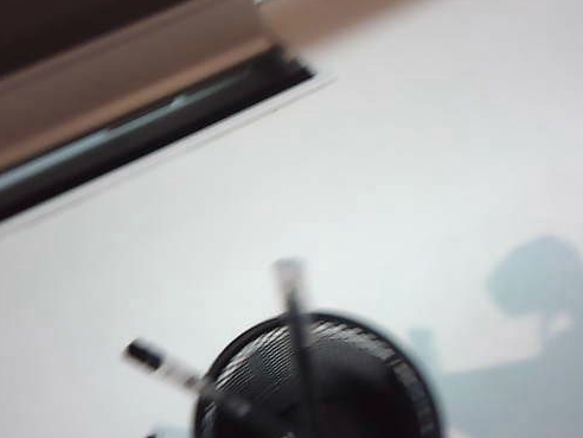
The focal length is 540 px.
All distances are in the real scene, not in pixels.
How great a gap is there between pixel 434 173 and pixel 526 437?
18.7 cm

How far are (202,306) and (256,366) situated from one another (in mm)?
125

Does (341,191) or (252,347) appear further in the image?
(341,191)

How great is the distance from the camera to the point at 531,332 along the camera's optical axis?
1.011 feet

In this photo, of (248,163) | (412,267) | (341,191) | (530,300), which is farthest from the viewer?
(248,163)

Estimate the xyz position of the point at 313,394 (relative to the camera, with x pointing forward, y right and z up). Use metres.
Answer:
(0.216, 0.009, -0.071)

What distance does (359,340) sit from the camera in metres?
0.22

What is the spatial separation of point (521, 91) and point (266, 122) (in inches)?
8.00

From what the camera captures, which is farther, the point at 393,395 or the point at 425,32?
the point at 425,32

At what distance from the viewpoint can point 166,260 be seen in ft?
1.21

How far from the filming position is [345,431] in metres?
0.27

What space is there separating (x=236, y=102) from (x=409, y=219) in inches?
7.55

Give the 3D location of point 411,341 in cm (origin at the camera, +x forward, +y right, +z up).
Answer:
(31.2, 7.0, -7.1)

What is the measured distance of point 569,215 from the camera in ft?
1.17

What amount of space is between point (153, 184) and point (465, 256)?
235mm

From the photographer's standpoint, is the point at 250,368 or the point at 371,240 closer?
the point at 250,368

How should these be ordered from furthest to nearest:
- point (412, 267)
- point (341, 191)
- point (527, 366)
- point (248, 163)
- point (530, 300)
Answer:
point (248, 163)
point (341, 191)
point (412, 267)
point (530, 300)
point (527, 366)

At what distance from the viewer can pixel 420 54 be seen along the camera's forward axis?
0.48 metres

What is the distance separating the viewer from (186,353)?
322 mm

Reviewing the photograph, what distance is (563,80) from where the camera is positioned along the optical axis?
44.0 cm

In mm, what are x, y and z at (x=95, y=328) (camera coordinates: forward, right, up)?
(340, -126, -70)

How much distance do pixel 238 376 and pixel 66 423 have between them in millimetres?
145

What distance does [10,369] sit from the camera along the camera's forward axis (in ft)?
1.07
